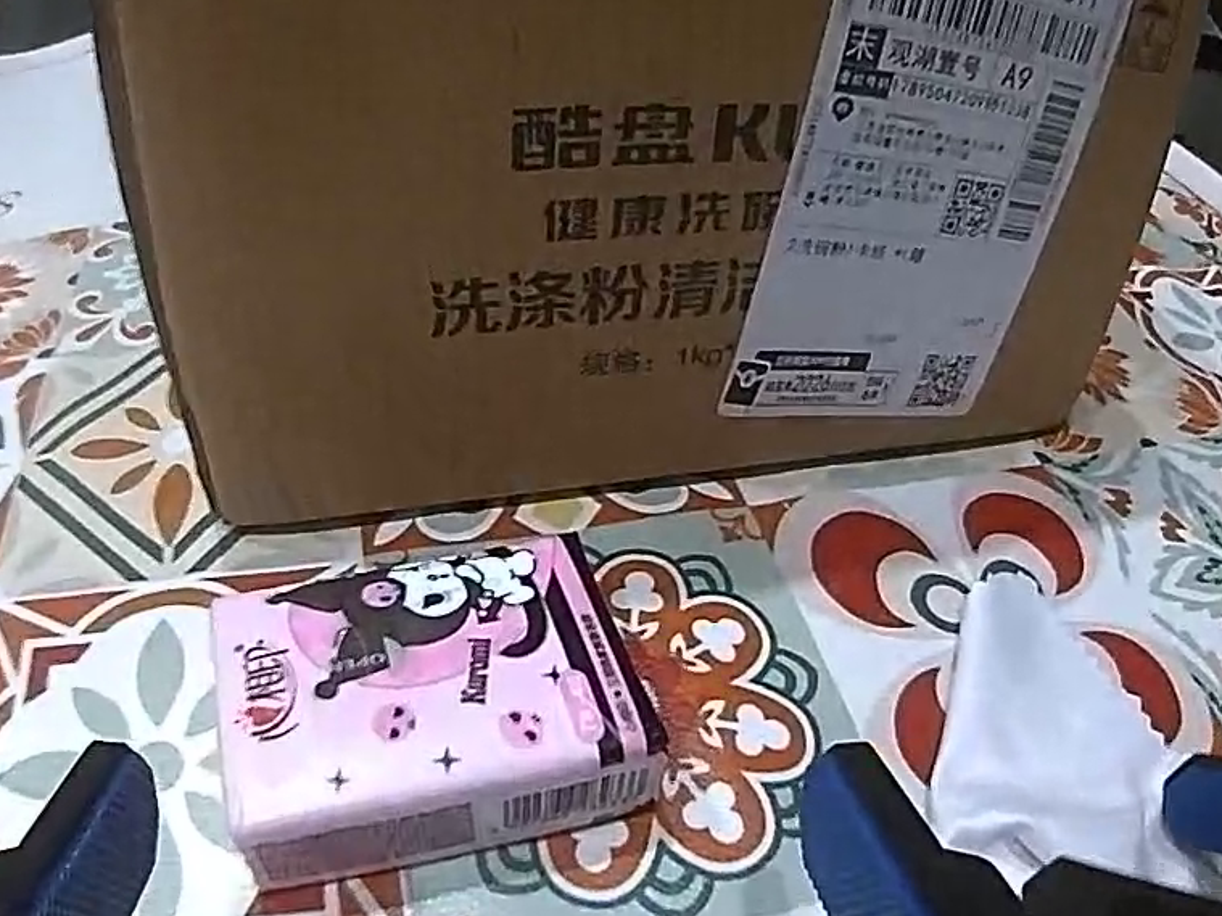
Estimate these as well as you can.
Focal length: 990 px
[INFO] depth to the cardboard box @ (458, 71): 15 cm
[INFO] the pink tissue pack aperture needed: 7 cm
